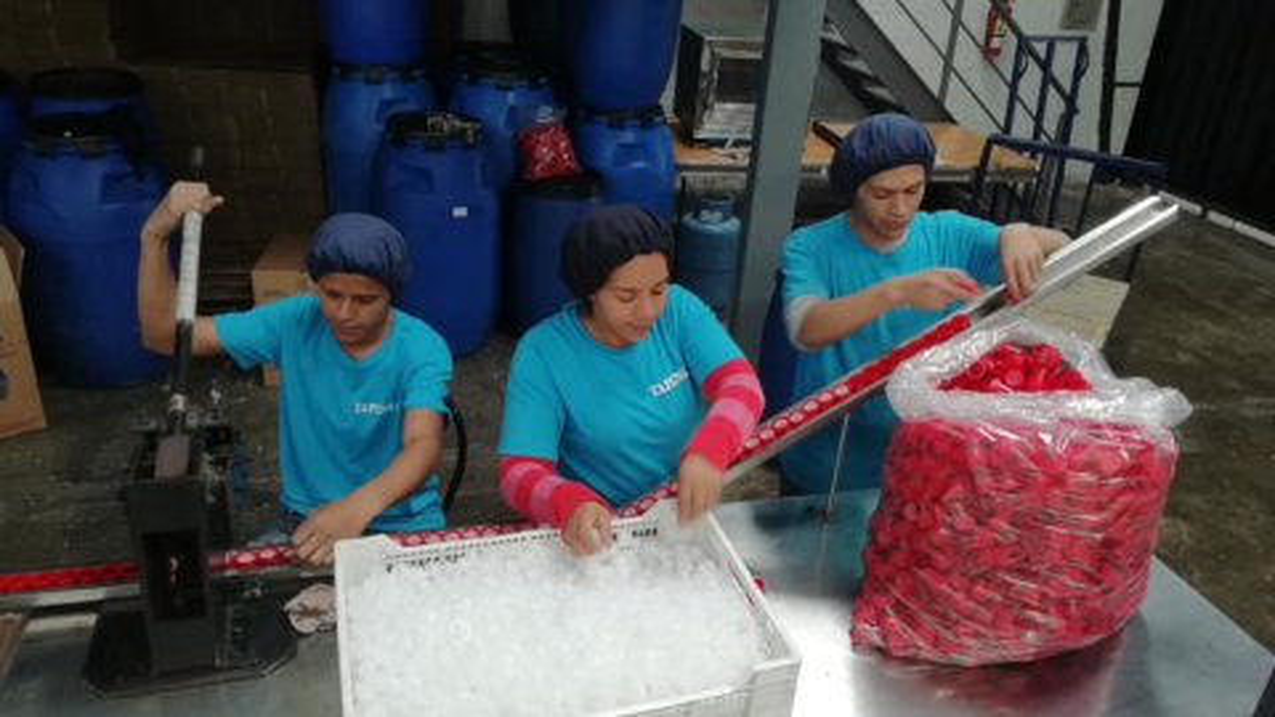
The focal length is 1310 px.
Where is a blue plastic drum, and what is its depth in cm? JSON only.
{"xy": [83, 248], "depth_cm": 446.7}
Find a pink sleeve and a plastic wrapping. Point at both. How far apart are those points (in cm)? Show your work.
Pink sleeve: pixel (729, 412), depth ≈ 234.7 cm
Plastic wrapping: pixel (1013, 505), depth ≈ 208.3 cm
Difference in the image plane ≈ 45.3 cm
Depth difference = 234.7 − 208.3 = 26.4 cm
Total distance = √(difference in the image plane² + depth difference²) = √(45.3² + 26.4²) = 52.4 cm
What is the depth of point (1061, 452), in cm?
207.5
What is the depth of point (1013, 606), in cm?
214.1
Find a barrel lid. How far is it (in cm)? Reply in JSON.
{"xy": [88, 134], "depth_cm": 453.5}
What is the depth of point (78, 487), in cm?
407.6
